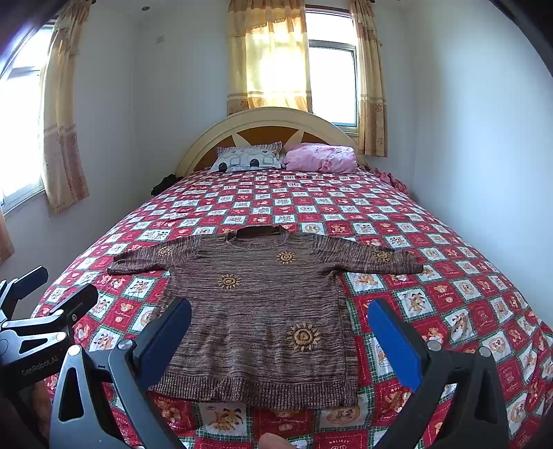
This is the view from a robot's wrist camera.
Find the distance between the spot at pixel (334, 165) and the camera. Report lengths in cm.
148.7 centimeters

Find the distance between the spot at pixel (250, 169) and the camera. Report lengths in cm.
163.1 centimeters

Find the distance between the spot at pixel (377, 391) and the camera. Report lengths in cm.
23.5 centimeters

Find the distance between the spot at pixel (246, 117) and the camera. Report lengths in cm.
170.1 centimeters

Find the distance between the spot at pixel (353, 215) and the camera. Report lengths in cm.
80.9 centimeters

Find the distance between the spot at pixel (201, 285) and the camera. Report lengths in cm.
47.5 centimeters

